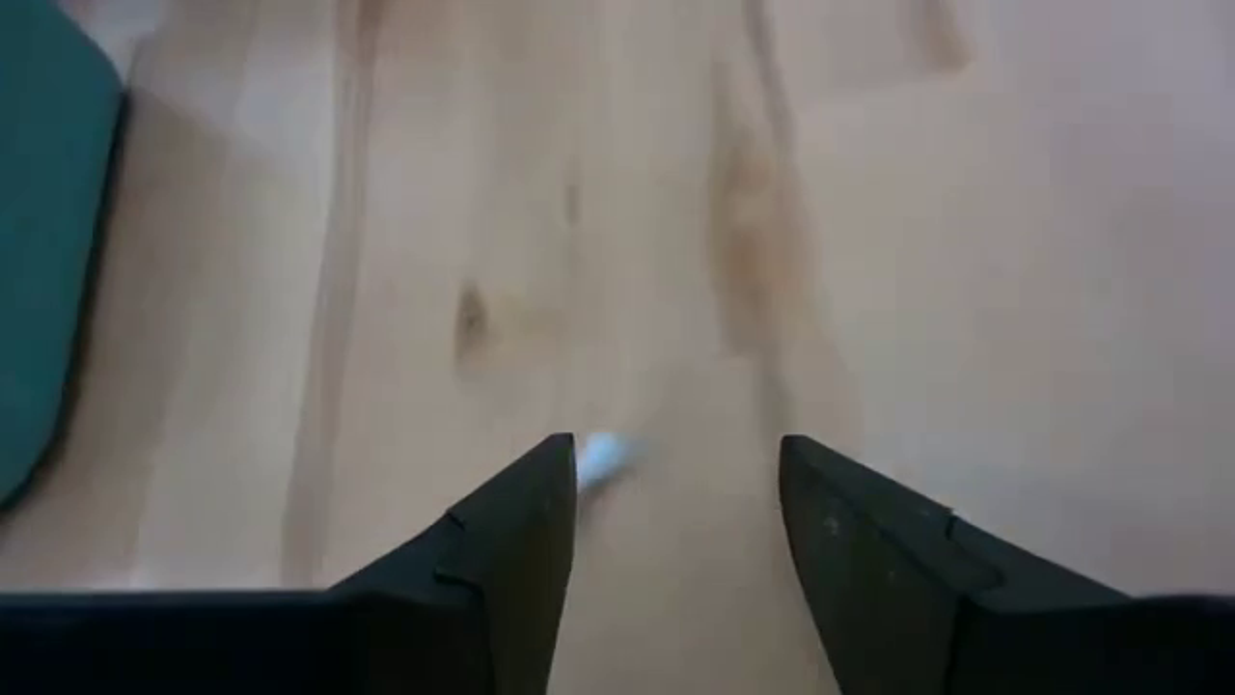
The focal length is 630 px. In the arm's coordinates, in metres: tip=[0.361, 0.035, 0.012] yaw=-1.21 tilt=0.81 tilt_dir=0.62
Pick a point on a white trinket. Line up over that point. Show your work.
White trinket: pixel (601, 458)
Spot straight below the gripper: (698, 486)
Offset right in the image ≈ -0.020 m
Offset up in the image ≈ 0.007 m
Image right, in the arm's axes = (cos(yaw), sin(yaw)) = (cos(-1.21), sin(-1.21)) = (0.353, -0.936)
Image up, in the arm's axes = (-sin(yaw), cos(yaw)) = (0.936, 0.353)
Move = offset right * image right + offset up * image up = -0.020 * (0.353, -0.936) + 0.007 * (0.936, 0.353) = (-0.001, 0.021) m
New position = tip + move = (0.361, 0.035) + (-0.001, 0.021) = (0.360, 0.056) m
Length of the move = sqrt((-0.001)^2 + 0.021^2) = 0.021 m
Lined up before moving (within 0.02 m)? 0.021 >= 0.02, so no
